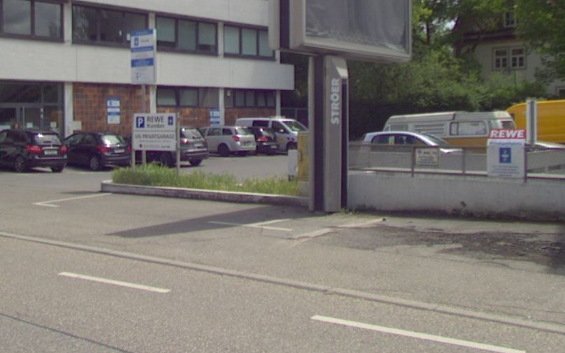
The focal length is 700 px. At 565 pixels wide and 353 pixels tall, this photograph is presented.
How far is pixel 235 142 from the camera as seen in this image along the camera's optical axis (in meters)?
32.5

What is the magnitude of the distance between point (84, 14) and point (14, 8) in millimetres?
3687

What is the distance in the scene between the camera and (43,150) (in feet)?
78.0

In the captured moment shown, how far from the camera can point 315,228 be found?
976cm

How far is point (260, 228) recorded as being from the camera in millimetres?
9872

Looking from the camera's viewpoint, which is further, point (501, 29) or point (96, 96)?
point (501, 29)

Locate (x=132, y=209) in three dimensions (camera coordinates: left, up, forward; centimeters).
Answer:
(266, -57, 1221)

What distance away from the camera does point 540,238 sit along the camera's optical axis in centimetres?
871

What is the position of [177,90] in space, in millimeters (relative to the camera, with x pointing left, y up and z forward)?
(5546, 4428, 36509)

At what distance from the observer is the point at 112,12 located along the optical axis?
33183 mm

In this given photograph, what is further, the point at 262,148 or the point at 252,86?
the point at 252,86

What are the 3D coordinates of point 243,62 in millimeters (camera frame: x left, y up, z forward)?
(2235, 6360, 39805)

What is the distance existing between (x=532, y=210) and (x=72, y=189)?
32.9ft

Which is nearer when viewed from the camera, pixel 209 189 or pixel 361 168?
pixel 361 168

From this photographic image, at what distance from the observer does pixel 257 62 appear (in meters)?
41.6

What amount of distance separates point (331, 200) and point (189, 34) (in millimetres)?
30978

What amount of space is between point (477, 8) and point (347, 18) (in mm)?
44175

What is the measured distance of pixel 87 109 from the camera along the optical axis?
104ft

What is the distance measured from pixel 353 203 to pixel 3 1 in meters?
23.2

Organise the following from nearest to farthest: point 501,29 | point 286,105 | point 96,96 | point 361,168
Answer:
point 361,168 → point 96,96 → point 286,105 → point 501,29

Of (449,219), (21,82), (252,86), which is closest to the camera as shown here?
(449,219)

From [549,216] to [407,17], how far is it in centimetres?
467

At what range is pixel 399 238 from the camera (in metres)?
9.08
